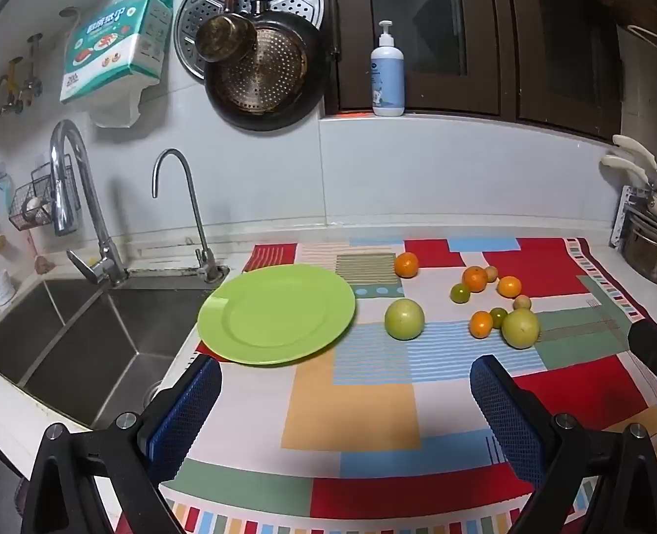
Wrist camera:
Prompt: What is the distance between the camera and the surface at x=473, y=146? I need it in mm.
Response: Maybe 486 mm.

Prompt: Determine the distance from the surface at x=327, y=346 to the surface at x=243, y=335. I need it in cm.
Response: 11.2 cm

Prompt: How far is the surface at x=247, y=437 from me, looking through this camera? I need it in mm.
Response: It's roughly 249 mm from the lens.

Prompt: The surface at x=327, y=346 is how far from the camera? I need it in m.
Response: Roughly 0.356 m from the viewpoint.

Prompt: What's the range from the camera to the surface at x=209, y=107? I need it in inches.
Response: It's 19.1 in away.

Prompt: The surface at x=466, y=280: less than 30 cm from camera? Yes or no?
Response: no

